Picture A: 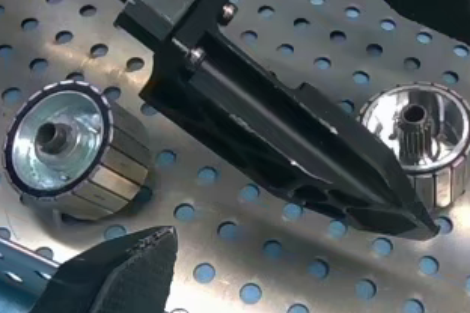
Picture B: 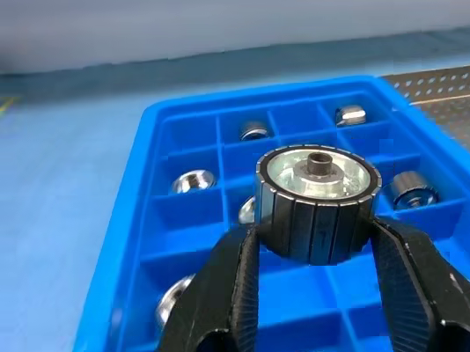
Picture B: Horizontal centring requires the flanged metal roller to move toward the left.
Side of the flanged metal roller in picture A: left.
